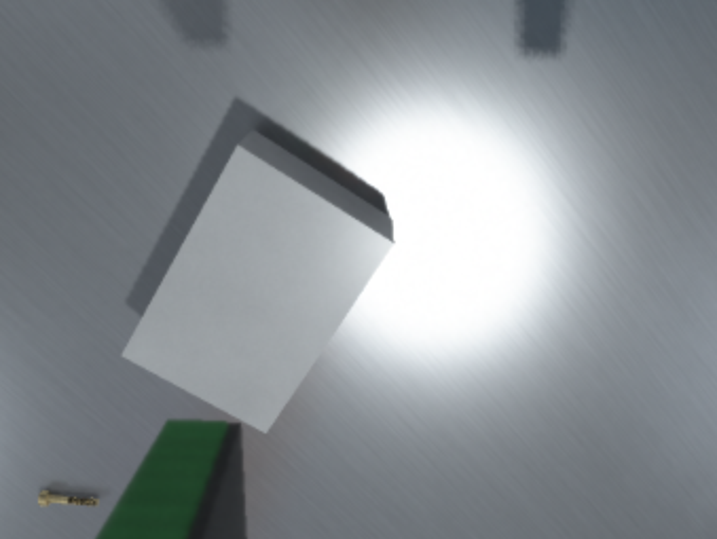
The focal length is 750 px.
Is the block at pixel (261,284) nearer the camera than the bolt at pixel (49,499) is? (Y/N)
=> Y
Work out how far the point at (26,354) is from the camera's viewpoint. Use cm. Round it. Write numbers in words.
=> Twenty-six centimetres
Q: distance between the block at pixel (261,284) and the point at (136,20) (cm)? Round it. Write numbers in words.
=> Eight centimetres
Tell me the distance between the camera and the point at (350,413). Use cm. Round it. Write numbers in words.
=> Twenty-six centimetres
